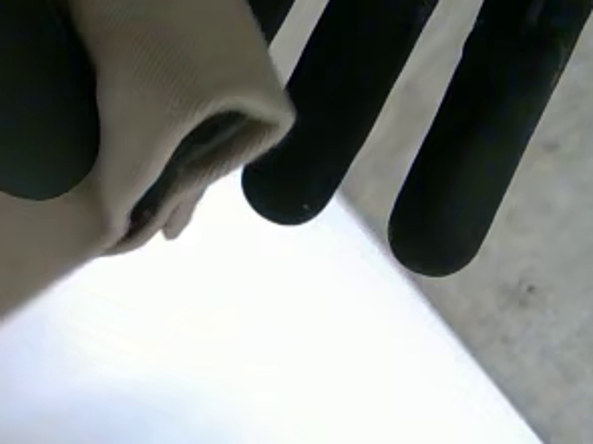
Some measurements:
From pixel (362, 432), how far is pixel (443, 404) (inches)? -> Around 3.5 inches.
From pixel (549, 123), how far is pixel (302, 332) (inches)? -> Around 10.1 inches.
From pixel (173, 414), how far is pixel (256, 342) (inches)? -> Around 3.8 inches.
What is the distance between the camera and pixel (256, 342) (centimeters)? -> Somewhere near 61.2 centimeters.
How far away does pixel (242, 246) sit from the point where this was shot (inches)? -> Its depth is about 26.0 inches.
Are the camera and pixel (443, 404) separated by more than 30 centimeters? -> Yes.
